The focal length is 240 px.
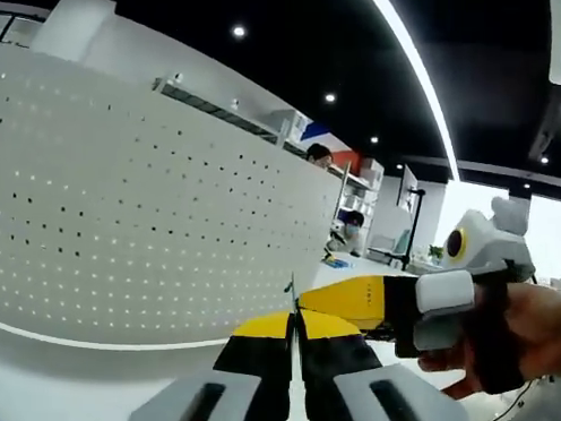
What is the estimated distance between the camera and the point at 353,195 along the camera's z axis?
15.054ft

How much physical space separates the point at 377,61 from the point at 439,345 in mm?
3071

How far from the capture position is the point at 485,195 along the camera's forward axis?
12.936 ft

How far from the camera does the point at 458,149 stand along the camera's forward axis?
3.552 m

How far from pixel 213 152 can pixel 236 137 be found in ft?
0.144

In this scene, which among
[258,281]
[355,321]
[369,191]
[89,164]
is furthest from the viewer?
[369,191]

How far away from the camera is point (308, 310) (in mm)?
111

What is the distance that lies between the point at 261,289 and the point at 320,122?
412.0 centimetres

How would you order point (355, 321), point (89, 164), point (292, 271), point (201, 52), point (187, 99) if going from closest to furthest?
point (355, 321)
point (89, 164)
point (292, 271)
point (187, 99)
point (201, 52)

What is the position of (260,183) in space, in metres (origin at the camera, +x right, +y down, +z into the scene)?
(-0.032, -0.043, 0.384)

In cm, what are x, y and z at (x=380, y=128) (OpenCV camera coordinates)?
(187.8, -153.3, 403.1)

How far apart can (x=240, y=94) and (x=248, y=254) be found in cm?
305.4

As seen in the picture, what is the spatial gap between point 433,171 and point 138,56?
5963mm

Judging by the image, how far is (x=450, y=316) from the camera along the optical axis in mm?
89

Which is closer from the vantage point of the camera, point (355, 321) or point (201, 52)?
point (355, 321)

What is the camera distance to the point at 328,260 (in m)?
1.473

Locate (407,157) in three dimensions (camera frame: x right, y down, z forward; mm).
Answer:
(2844, -1158, 4723)

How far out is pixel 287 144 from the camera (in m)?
3.018

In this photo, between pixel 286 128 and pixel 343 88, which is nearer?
pixel 286 128

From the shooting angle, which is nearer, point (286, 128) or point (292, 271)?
point (292, 271)

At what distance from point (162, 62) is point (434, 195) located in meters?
5.760

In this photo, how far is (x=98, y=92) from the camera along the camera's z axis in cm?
19.4

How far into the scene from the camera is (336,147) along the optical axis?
4559 mm
